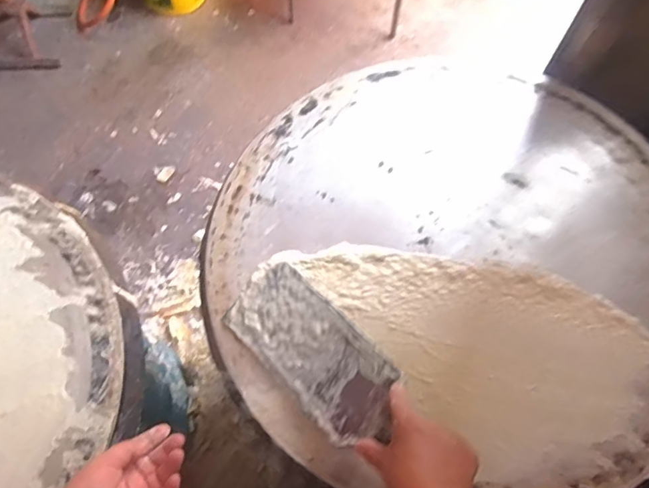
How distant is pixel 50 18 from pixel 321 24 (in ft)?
3.25

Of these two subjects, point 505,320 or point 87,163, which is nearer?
point 505,320

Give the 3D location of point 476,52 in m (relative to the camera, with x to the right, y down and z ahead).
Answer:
(0.524, -0.656, 1.914)

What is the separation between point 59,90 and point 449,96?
1454mm

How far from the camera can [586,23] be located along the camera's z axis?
0.81m

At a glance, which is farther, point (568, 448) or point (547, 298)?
point (547, 298)

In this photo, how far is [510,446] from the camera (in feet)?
1.88

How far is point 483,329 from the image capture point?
62.5 centimetres

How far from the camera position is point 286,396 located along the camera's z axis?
0.58m

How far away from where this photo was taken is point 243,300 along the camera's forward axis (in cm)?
63.8

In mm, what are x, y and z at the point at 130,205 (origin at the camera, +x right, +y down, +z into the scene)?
(-586, -110, 1536)

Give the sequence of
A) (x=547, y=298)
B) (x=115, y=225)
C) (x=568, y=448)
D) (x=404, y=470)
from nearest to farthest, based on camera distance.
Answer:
(x=404, y=470) < (x=568, y=448) < (x=547, y=298) < (x=115, y=225)

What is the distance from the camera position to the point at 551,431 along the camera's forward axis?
1.904 feet

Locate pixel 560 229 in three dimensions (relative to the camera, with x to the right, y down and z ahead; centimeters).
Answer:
(30.2, -1.6, 69.0)

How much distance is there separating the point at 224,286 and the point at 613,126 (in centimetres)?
59.1

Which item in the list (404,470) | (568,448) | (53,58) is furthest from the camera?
(53,58)

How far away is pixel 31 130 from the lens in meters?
1.66

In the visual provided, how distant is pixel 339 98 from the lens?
0.78 metres

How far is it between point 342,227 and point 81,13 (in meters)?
1.63

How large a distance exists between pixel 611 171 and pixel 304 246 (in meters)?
0.43

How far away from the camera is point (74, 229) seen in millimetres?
704

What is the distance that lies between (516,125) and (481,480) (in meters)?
0.49

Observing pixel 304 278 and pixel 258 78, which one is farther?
pixel 258 78
